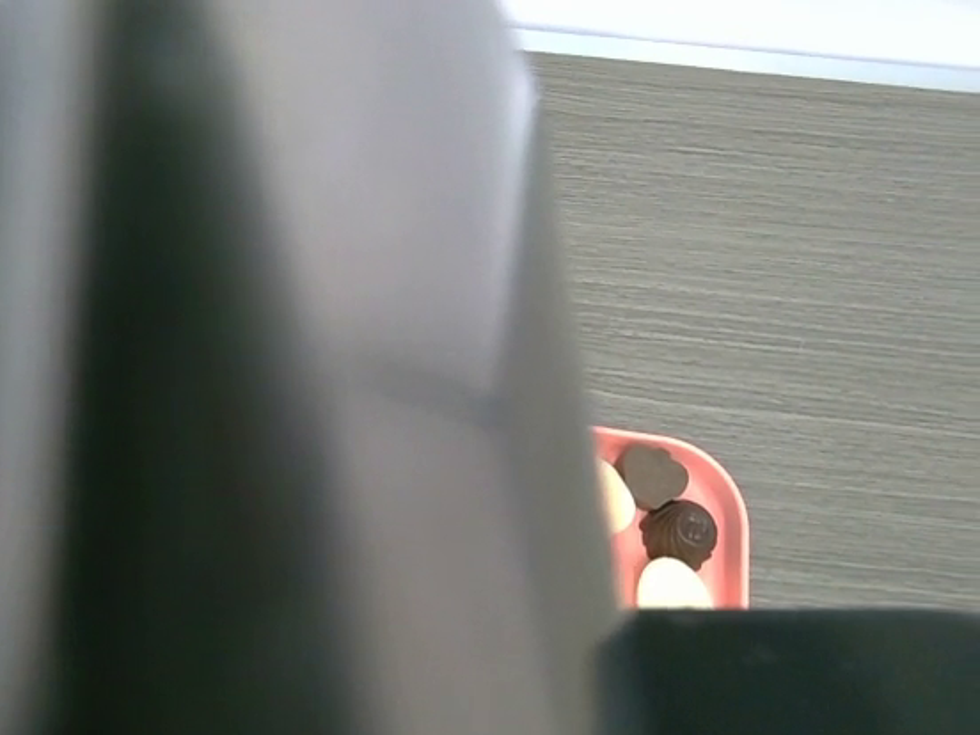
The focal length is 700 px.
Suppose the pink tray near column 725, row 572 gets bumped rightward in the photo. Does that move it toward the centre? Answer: no
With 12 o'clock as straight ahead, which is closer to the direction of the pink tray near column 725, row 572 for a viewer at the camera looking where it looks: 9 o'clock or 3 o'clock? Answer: 3 o'clock
